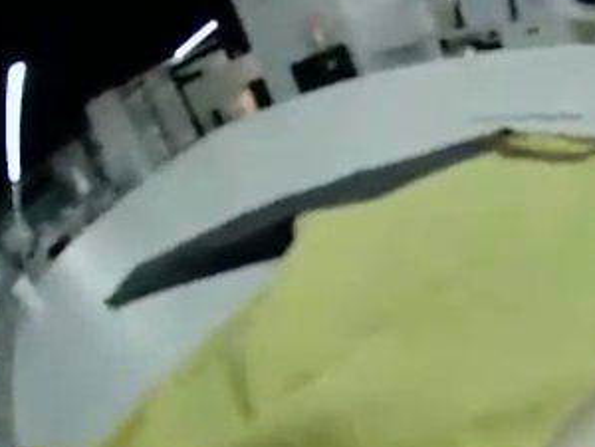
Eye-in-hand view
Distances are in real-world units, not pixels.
- Point (96, 338) and point (520, 235): distance?
- about 42.6 centimetres
- Which is the far one, point (149, 153) or point (225, 354)?
- point (149, 153)
- distance camera point (102, 390)
- about 31.1 centimetres
- Depth reading at point (139, 74)?
- about 573.0 centimetres
- Where along the depth axis is point (96, 338), counting from the camera?
- about 42.0 centimetres
- what is distance of point (133, 314) to the camera
- about 40.8 centimetres
- Report the depth value at point (520, 235).
- about 20.5 centimetres
- Measure how far point (133, 314) and point (225, 354) are from each other.
- about 20.7 centimetres
